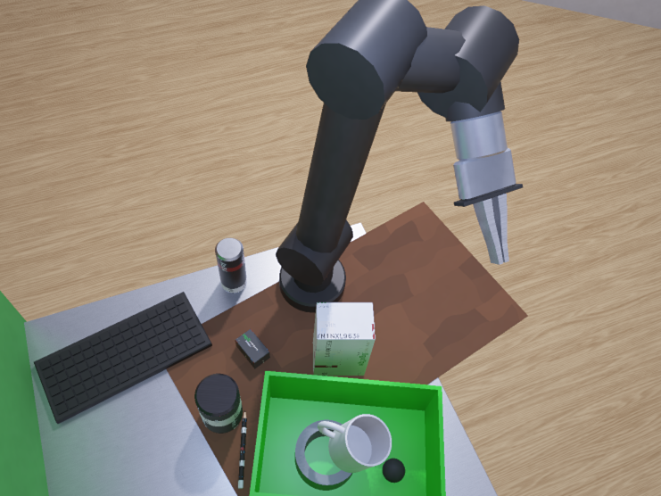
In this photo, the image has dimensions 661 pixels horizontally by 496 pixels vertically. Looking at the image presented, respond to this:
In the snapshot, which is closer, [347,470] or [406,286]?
[347,470]

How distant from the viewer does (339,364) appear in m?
1.099

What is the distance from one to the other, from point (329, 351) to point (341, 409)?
0.139 m

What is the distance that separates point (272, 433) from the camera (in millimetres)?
1082

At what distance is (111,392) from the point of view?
1091mm

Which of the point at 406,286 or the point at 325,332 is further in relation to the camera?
the point at 406,286

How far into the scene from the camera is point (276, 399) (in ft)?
3.659

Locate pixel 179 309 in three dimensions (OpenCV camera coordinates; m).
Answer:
(-0.296, 0.120, 1.184)

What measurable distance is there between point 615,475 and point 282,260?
129.4 cm

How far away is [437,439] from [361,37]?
0.652 metres

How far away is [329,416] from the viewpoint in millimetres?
1105

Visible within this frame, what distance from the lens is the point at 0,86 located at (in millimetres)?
2436

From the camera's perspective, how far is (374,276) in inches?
50.03

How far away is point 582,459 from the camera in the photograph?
5.863ft

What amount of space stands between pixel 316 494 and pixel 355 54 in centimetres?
73.6

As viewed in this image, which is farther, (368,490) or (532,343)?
(532,343)

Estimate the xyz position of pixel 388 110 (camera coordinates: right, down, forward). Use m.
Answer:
(0.238, -0.567, 2.495)
